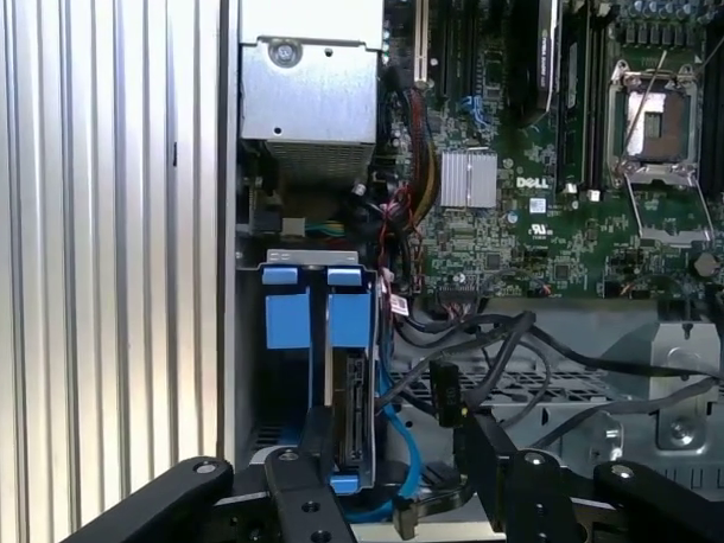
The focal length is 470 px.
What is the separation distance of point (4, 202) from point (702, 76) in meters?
0.566

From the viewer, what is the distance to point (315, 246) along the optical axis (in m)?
0.301

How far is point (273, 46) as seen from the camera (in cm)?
21.6

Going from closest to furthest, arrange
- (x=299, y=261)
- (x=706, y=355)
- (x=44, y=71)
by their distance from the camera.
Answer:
1. (x=299, y=261)
2. (x=706, y=355)
3. (x=44, y=71)

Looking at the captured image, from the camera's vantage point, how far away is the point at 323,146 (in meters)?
0.226

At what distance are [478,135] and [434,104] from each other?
0.138 ft

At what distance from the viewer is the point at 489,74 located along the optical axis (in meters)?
0.371

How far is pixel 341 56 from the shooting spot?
0.219m

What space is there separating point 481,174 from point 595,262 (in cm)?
12.3

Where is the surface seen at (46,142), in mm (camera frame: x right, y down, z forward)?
(-241, -99, 359)

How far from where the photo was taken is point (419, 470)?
238 mm

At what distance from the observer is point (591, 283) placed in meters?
0.388

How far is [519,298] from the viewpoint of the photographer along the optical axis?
39.1cm

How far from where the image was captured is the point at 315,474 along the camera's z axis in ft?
0.326

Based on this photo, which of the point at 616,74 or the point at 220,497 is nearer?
the point at 220,497

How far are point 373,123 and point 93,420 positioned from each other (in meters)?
0.319

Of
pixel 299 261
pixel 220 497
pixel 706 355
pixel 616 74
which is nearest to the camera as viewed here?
pixel 220 497

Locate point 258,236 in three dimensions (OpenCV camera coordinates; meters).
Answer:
(-0.054, -0.018, 0.247)

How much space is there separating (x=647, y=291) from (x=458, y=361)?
16.9cm

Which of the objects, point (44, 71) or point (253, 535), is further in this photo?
point (44, 71)

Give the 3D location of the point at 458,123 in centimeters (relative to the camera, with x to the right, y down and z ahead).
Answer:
(7.6, -11.6, 37.1)

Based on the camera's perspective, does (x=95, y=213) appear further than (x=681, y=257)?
No

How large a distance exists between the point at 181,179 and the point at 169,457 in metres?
0.221
